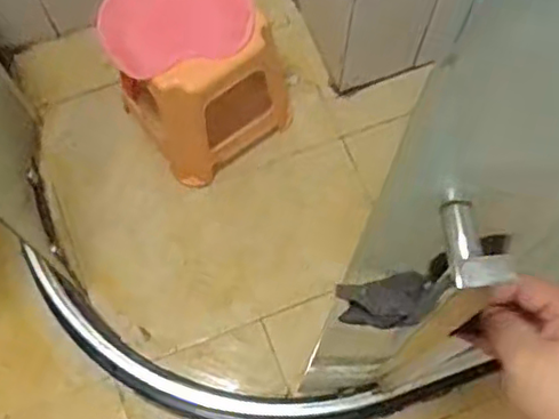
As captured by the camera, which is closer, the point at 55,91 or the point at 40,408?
the point at 40,408

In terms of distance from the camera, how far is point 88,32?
1.511 meters

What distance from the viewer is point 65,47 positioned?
1505 millimetres

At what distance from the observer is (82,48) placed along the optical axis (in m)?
1.522

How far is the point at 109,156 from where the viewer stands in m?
1.515

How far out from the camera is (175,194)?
1490mm

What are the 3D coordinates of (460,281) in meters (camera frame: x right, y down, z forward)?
(0.077, 0.031, 0.302)

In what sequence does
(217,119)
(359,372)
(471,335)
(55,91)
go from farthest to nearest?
(55,91) → (217,119) → (359,372) → (471,335)

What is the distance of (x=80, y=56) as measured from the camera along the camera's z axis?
1.527 m

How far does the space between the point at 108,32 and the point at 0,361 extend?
2.136 ft

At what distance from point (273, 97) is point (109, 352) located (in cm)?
59.2

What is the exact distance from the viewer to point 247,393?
4.557 feet

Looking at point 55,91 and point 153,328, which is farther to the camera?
point 55,91

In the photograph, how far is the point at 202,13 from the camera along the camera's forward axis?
130.0 cm

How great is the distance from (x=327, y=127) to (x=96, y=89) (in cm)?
52.9

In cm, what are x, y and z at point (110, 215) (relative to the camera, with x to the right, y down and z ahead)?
(-35.3, 1.2, 147.5)

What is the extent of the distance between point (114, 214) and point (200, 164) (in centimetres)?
22.3

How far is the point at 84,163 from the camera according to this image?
1508mm

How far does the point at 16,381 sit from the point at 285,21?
96.8 centimetres

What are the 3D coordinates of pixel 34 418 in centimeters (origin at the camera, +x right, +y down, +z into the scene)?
(-46.3, 39.6, 132.5)

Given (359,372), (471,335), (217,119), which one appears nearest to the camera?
(471,335)

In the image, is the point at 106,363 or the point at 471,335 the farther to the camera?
the point at 106,363

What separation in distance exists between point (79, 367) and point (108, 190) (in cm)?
37.5
